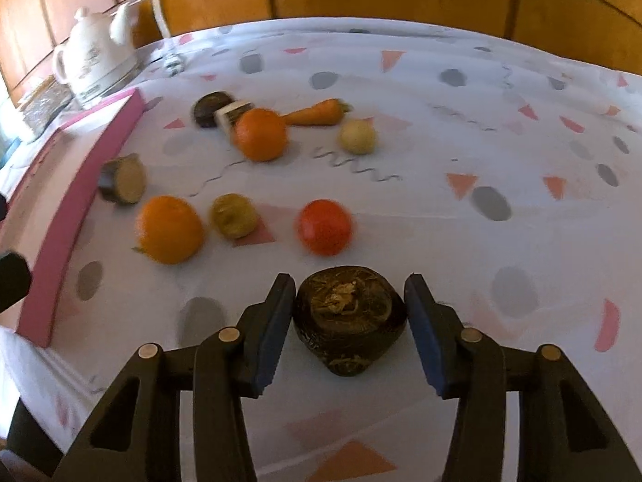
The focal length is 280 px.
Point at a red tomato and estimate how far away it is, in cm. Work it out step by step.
Location: (325, 223)
Endpoints: (304, 207), (345, 247)
Size in the image = √((345 − 304)² + (247 − 207)²) = 57 px
True size ≈ 2.8 cm
Depth = focal length × true size ÷ size in the image = 280 × 2.8 ÷ 57 = 13.8 cm
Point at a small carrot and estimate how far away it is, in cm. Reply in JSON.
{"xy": [328, 112], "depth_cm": 21.4}
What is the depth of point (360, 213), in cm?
16.4
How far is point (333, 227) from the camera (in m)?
0.134
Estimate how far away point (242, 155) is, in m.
0.201
